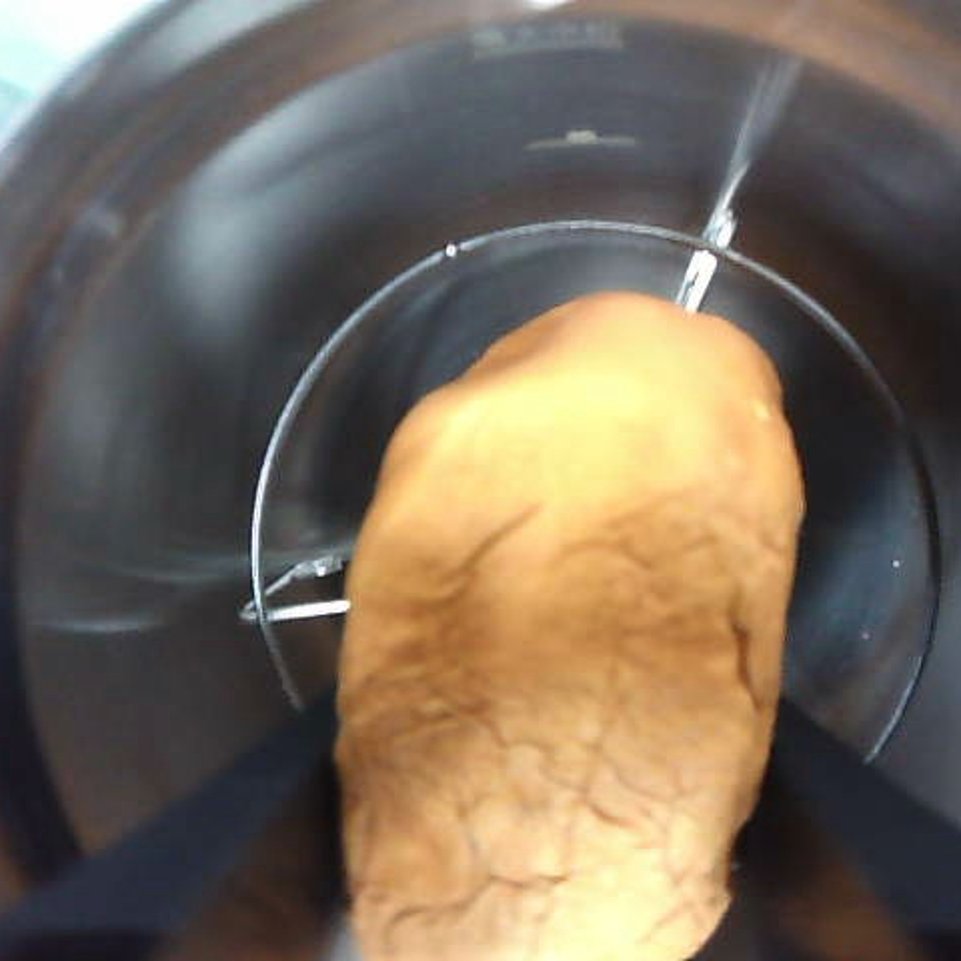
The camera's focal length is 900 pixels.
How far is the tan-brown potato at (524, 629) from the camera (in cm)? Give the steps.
Actual size ≈ 4.6 cm
Endpoints: (351, 611), (781, 656)
Size in pixels = √((781 − 351)² + (656 − 611)²) = 432 px
Depth = focal length × actual size ÷ size in pixels = 900 × 4.6 ÷ 432 = 9.6 cm
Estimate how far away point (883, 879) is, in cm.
7.4
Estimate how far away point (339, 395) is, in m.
0.161
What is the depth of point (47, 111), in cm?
9.3
